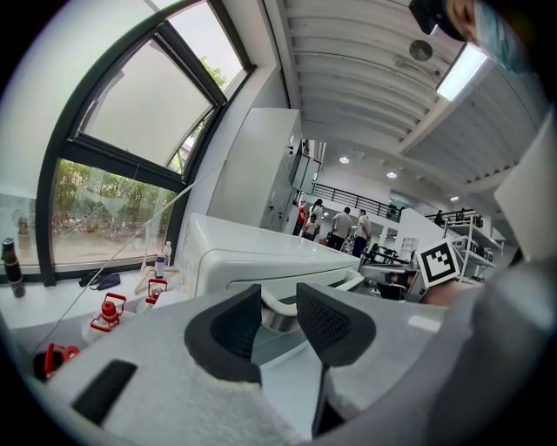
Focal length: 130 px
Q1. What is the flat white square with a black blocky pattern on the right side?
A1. It is a printed square marker, like the ones cameras use for tracking.

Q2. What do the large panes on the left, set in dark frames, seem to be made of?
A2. They seem to be made of glass.

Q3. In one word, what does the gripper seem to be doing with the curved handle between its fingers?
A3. Grasping

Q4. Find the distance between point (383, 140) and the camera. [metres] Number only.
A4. 1.68

